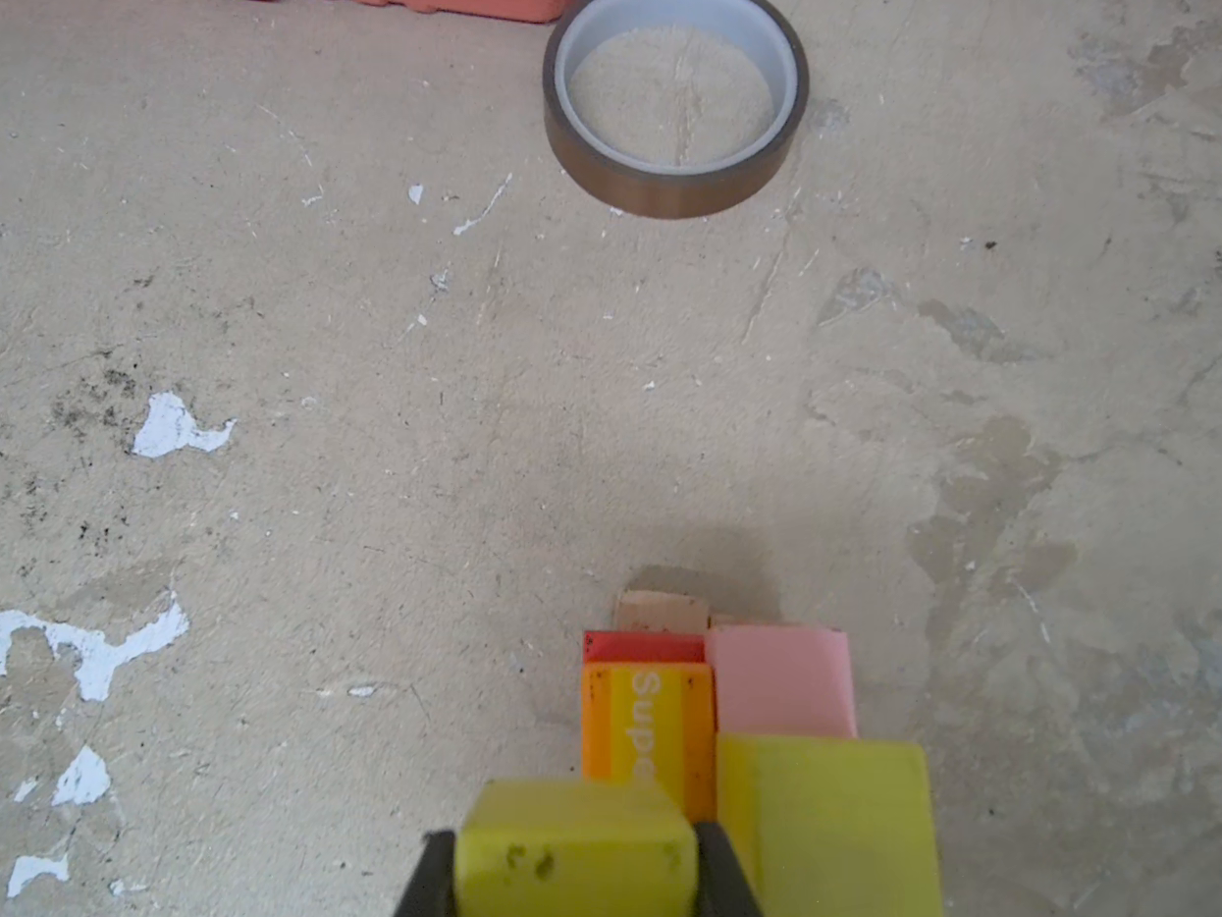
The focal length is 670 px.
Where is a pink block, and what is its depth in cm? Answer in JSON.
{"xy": [778, 678], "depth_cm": 14.5}
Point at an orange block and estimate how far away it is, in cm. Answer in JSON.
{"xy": [646, 726], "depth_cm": 14.3}
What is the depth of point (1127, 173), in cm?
23.5
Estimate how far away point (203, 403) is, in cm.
21.4
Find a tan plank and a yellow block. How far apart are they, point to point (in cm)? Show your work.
Tan plank: pixel (664, 613), depth ≈ 17.9 cm
Yellow block: pixel (840, 848), depth ≈ 10.9 cm
Difference across the image ≈ 3.0 cm
Depth difference = 17.9 - 10.9 = 7.0 cm
Straight-line distance = √(difference across the image² + depth difference²) = √(3.0² + 7.0²) = 7.6 cm
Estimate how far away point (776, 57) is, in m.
0.24
